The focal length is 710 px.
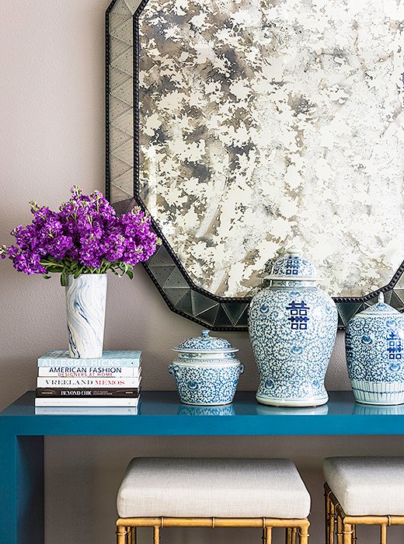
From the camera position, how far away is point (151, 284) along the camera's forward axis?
7.41 ft

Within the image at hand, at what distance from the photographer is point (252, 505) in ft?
5.80

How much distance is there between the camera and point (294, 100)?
7.34 feet

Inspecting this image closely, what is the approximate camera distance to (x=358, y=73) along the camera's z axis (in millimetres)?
2238

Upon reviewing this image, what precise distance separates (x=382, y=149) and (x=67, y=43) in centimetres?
106

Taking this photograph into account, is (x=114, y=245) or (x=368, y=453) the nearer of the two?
(x=114, y=245)

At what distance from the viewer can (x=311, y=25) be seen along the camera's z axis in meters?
2.23

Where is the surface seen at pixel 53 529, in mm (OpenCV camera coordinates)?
(-474, 821, 2258)

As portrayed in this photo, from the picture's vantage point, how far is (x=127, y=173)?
2219 millimetres

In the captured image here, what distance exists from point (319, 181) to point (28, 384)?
1.13m

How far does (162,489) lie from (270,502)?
0.89ft

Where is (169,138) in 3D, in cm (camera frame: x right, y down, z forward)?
(-10, -42, 222)

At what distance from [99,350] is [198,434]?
0.39 metres

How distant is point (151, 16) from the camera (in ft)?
7.29

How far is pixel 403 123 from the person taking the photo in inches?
88.3

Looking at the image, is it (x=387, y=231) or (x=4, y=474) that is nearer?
(x=4, y=474)

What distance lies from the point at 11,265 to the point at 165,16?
36.4 inches

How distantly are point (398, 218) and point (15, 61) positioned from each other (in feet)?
4.32

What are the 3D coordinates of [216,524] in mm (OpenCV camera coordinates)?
(36, 632, 1771)

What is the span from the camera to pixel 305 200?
2.23 metres

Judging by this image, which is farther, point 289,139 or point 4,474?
point 289,139
